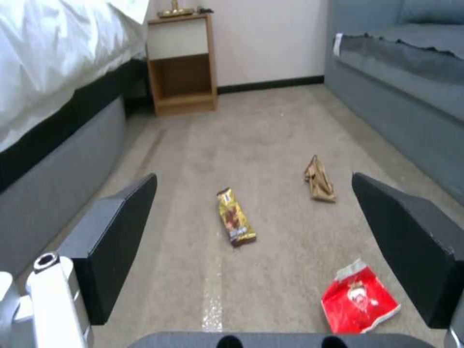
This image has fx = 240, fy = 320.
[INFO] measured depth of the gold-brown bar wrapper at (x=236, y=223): 69.3 cm
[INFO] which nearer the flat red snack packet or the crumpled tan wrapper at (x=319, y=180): The flat red snack packet
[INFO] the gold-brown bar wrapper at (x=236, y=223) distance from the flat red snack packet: 34.4 cm
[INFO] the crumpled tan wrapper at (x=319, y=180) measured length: 14.3 cm
